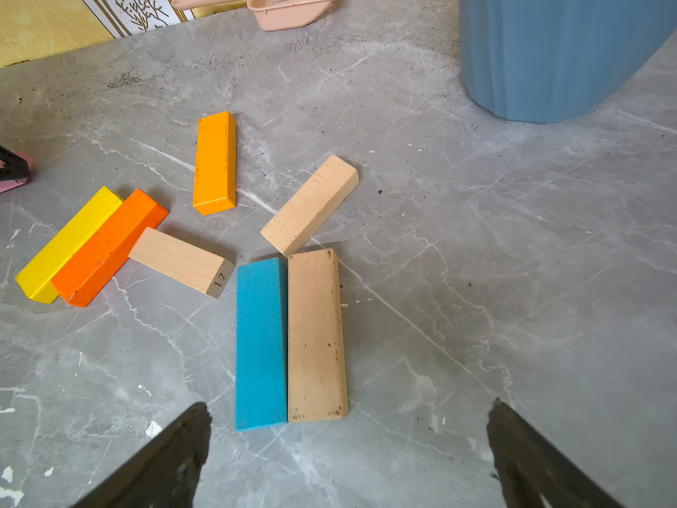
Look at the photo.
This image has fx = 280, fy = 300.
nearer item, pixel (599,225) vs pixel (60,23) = pixel (599,225)
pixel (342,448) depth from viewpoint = 0.154 m
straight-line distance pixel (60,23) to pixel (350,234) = 0.464 m
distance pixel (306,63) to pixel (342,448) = 0.305 m
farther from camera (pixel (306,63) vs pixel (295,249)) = pixel (306,63)
